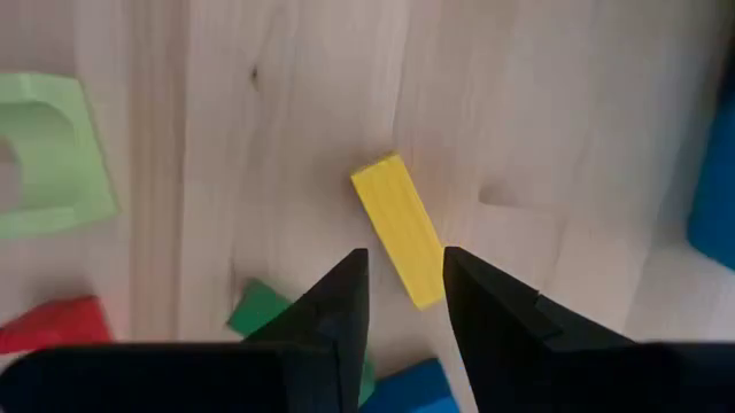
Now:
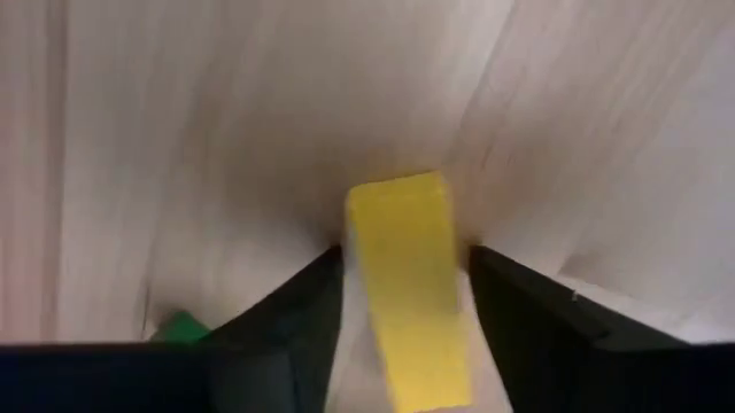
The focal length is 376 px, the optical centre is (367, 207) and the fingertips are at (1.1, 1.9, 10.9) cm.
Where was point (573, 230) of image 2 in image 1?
[478, 170]
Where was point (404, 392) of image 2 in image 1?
[414, 291]
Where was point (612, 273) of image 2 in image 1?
[512, 192]
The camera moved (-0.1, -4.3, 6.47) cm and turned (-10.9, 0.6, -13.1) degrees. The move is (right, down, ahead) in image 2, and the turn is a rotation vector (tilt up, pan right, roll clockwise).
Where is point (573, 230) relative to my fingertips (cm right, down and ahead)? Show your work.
Match in image 1: (478, 170)
Lens distortion: small
With the camera's turn undone = (478, 170) rotated by (10.9, -0.6, 13.1) degrees = (491, 123)
Disparity in y = 123 - 230 = -107 px
Pixels from centre = 123 - 207 = -84 px
Depth = (focal length × move down - pixels from centre × move ahead) / disparity = (376 × (-4.3) - (-84) × 6.47) / (-107) = (-1616.8 - (-543.48)) / (-107) = -1073.32 / (-107) = 10.0 cm
Right of the camera = (x - centre x) × depth / focal length = (573 - 367) × 10.0 / 376 = 5.5 cm
Down from the camera = (y - centre y) × depth / focal length = (230 - 207) × 10.0 / 376 = 0.6 cm
From the fingertips = (right, down, depth) - fingertips = (5.5, 0.6, 10.0) - (1.1, 1.9, 10.9) = (4.4, -1.3, -0.9) cm
If I closed now, would that point be between the fingertips? maybe
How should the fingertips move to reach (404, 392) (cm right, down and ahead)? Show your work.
Match in image 1: (414, 291)
Lens distortion: small
With the camera's turn undone = (414, 291) rotated by (10.9, -0.6, 13.1) degrees = (397, 226)
Disparity in y = 226 - 392 = -166 px
Pixels from centre = 226 - 207 = 19 px
Depth = (focal length × move down - pixels from centre × move ahead) / disparity = (376 × (-4.3) - 19 × 6.47) / (-166) = (-1616.8 - 122.93) / (-166) = -1739.73 / (-166) = 10.5 cm
Right of the camera = (x - centre x) × depth / focal length = (404 - 367) × 10.5 / 376 = 1.0 cm
Down from the camera = (y - centre y) × depth / focal length = (392 - 207) × 10.5 / 376 = 5.2 cm
From the fingertips = (right, down, depth) - fingertips = (1.0, 5.2, 10.5) - (1.1, 1.9, 10.9) = (-0.1, 3.3, -0.4) cm
If I closed now, would that point be between the fingertips? no
